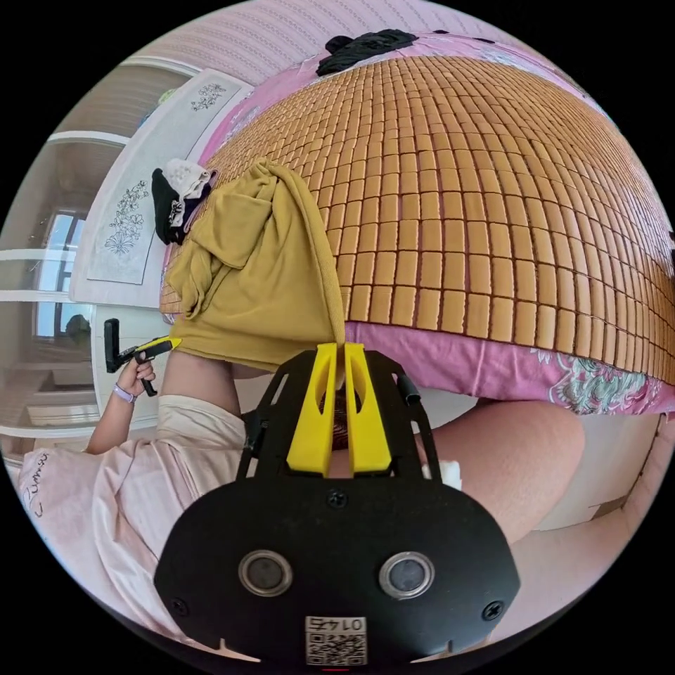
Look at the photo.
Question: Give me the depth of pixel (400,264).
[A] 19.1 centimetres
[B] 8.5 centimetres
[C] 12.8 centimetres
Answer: A

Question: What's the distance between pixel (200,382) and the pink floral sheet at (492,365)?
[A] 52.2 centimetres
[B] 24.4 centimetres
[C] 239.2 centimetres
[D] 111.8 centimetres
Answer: A

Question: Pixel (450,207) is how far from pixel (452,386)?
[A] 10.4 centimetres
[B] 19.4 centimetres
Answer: B

